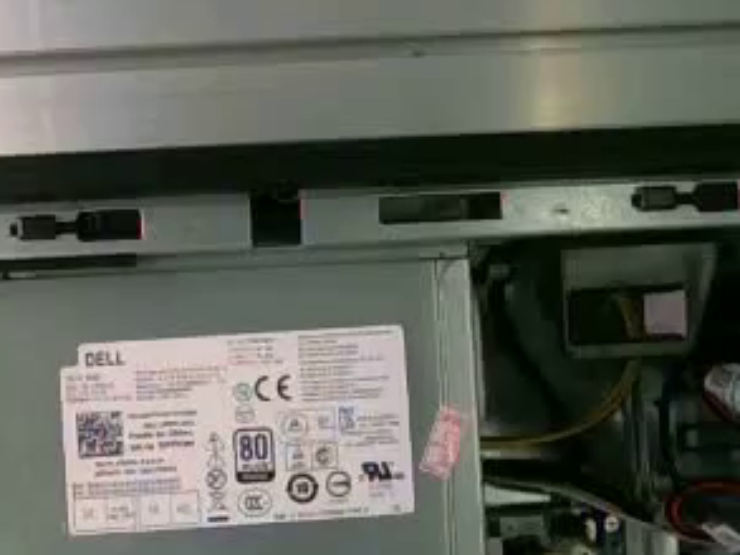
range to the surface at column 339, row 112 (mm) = 389
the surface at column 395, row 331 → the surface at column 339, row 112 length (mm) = 181
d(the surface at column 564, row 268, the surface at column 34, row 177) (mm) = 120
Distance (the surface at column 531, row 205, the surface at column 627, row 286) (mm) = 34
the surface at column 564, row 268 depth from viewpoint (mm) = 237
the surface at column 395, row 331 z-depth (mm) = 226
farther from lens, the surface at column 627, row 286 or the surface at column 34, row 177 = surface at column 627, row 286
